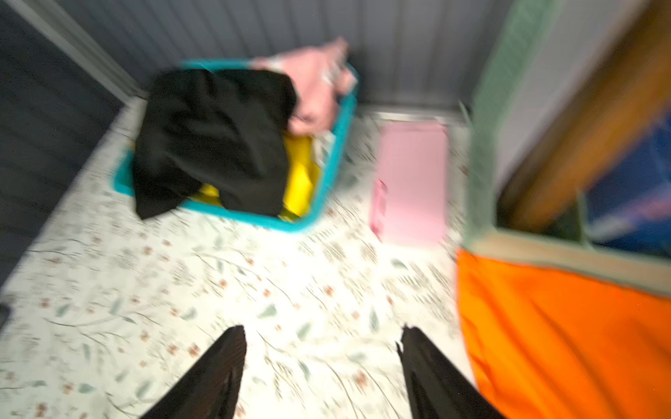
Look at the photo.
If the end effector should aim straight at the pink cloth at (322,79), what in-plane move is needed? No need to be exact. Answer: left: 1 centimeter, up: 9 centimeters
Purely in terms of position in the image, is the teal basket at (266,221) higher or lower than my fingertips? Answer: higher
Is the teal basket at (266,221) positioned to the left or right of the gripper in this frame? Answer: left
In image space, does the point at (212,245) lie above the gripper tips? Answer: yes
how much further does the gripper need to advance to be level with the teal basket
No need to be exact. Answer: 18 centimeters
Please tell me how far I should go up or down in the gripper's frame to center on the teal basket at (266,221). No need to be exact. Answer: down: 6 centimeters
